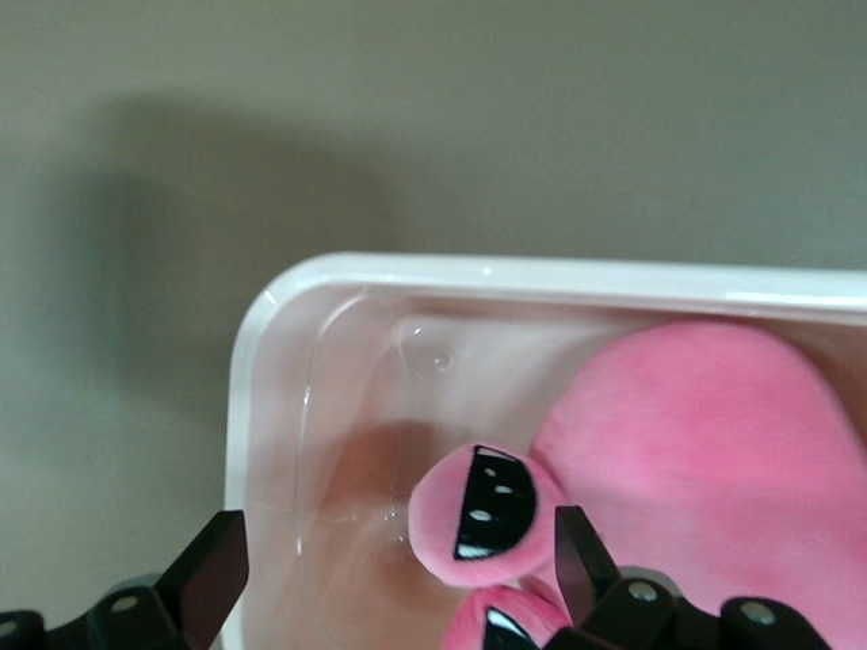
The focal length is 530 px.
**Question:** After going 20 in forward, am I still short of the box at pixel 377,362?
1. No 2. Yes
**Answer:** 1. No

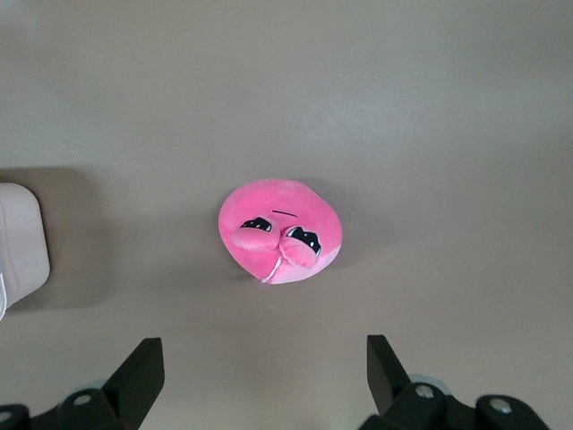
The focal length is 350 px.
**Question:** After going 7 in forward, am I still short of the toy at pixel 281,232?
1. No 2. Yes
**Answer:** 2. Yes

